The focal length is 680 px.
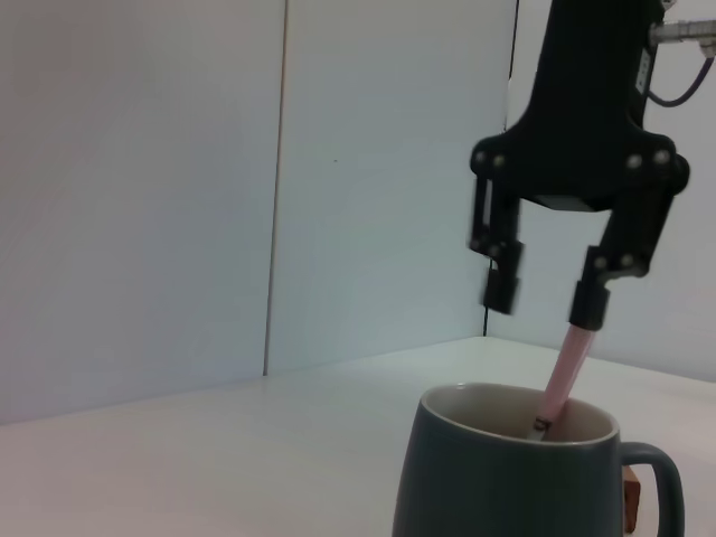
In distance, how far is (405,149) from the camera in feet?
2.39

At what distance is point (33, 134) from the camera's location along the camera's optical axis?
1.456 ft

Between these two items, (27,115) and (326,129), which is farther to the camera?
(326,129)

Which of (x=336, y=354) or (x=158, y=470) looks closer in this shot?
(x=158, y=470)

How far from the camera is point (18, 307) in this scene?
1.497 feet

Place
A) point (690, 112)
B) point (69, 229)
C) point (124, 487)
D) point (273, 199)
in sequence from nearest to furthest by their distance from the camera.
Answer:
1. point (124, 487)
2. point (69, 229)
3. point (273, 199)
4. point (690, 112)

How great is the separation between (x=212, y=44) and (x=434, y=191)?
13.14 inches

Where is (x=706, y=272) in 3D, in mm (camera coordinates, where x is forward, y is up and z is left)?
(755, -1, -390)

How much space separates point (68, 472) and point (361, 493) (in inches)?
6.75

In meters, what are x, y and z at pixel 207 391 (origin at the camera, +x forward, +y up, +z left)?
(0.580, -0.102, 0.121)

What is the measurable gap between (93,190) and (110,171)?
1.8 cm

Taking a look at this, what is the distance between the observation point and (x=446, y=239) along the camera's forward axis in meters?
0.81

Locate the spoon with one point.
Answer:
(565, 370)

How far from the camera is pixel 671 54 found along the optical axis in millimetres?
758

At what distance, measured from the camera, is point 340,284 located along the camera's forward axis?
68.7 cm

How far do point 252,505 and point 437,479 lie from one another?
159mm

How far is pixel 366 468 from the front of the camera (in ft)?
1.44

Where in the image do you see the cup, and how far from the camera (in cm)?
[503, 482], 23.9 cm

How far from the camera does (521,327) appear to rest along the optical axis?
894 mm
